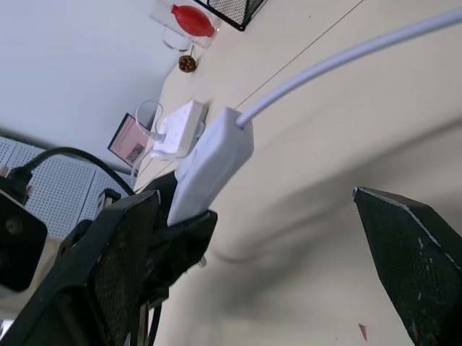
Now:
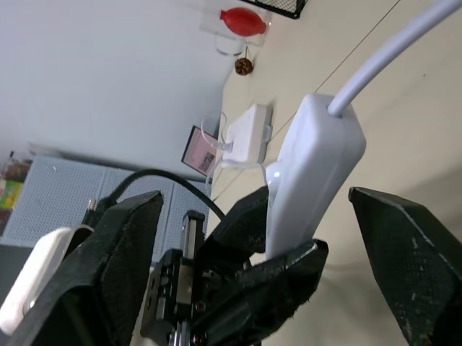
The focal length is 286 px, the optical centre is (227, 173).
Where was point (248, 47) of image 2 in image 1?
[195, 46]
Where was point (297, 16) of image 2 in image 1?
[243, 29]
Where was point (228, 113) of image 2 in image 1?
[165, 105]
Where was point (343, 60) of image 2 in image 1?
[275, 74]
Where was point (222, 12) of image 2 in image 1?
[174, 7]
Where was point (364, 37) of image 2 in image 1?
[293, 58]
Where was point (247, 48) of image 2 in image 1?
[193, 47]
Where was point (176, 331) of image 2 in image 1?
hidden
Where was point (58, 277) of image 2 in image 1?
on the gripper
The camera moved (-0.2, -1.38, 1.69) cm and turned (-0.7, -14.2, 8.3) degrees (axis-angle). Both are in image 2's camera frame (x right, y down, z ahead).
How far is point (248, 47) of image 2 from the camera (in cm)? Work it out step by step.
In image 1: (195, 46)
Lens distortion: small
With the camera's turn undone = (195, 46) rotated by (0.7, 14.2, -8.3) degrees = (248, 43)
Parallax in y = 43 − 47 = -4 px, too small to triangulate
Estimated depth ≈ 64.8 cm
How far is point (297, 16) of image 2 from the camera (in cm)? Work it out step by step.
In image 1: (243, 29)
Lens distortion: small
With the camera's turn undone = (243, 29) rotated by (0.7, 14.2, -8.3) degrees = (294, 13)
Parallax in x = 294 − 297 = -3 px, too small to triangulate
Estimated depth ≈ 40.9 cm
